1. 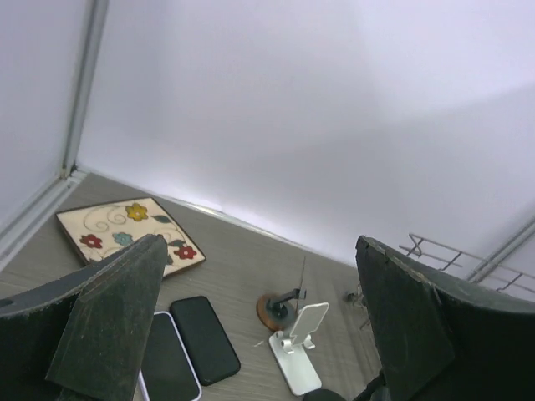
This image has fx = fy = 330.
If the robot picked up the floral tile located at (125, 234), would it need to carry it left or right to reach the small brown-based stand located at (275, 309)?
right
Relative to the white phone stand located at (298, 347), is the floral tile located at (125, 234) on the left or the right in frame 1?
left
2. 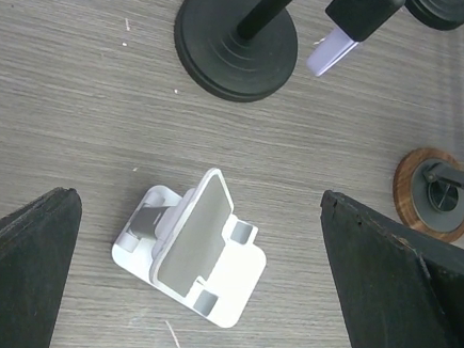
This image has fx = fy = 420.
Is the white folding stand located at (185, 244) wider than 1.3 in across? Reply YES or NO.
YES
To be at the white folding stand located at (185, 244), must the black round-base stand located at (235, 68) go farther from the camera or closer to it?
closer
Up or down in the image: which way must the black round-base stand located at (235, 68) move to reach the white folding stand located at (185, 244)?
down
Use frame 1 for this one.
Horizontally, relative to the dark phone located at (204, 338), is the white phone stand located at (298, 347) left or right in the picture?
right
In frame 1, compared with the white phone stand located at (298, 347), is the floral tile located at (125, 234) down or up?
up
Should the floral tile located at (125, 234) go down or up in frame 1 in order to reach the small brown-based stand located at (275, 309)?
down
